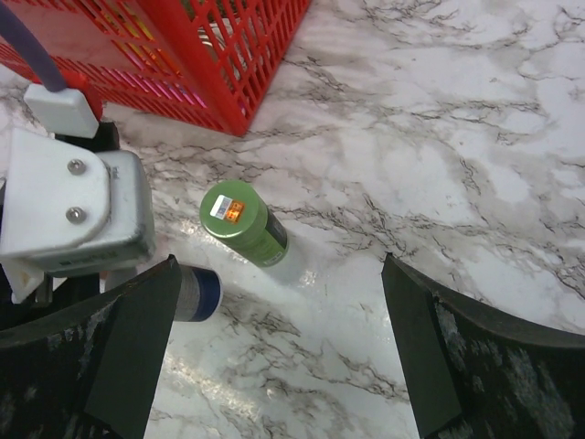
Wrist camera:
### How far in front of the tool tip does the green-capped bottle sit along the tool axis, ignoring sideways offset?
10.1 centimeters.

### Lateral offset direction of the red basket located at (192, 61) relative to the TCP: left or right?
Left.

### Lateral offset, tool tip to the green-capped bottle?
Left by 4.0 centimeters.

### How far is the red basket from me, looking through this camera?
28.6 centimeters.

